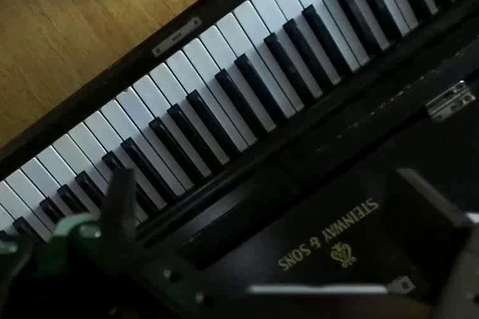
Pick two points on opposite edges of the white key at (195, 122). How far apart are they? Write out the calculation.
Actual span ~ 14.2 cm
Edges: (156, 67), (224, 163)
Span in the image = sqrt((224 - 156)**2 + (163 - 67)**2) = 118 px
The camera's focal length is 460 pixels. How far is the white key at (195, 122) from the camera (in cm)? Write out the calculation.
Distance from the camera = focal length * actual span / span in the image = 460 * 14.2 / 118 = 55.4 cm
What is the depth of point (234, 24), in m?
0.53
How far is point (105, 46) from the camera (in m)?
1.24
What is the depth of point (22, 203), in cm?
55.5
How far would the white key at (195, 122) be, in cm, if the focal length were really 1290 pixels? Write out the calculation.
Distance from the camera = focal length * actual span / span in the image = 1290 * 14.2 / 118 = 155.2 cm
